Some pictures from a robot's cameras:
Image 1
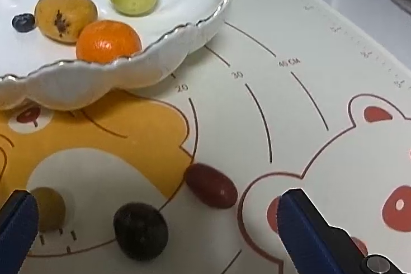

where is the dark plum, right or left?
Left
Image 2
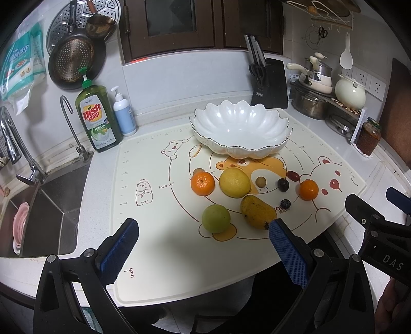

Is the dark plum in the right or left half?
Right
